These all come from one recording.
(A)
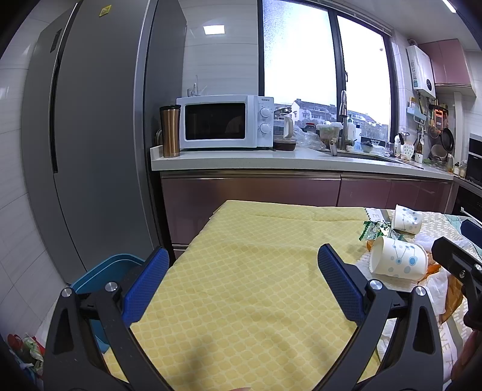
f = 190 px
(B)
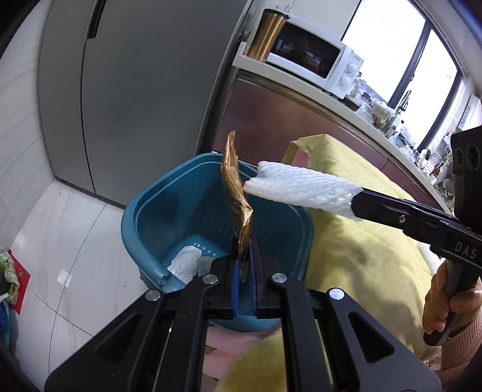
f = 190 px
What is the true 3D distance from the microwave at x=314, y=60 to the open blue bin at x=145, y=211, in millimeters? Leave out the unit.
796

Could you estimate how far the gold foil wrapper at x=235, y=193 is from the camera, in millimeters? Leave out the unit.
112

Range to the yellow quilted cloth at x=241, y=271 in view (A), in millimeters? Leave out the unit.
243

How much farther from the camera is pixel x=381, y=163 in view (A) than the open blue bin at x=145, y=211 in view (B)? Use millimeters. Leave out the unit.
547

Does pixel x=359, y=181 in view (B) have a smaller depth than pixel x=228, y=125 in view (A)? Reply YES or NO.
YES.

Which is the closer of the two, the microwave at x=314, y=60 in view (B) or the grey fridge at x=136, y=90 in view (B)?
grey fridge

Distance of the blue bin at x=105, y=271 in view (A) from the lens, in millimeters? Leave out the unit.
283

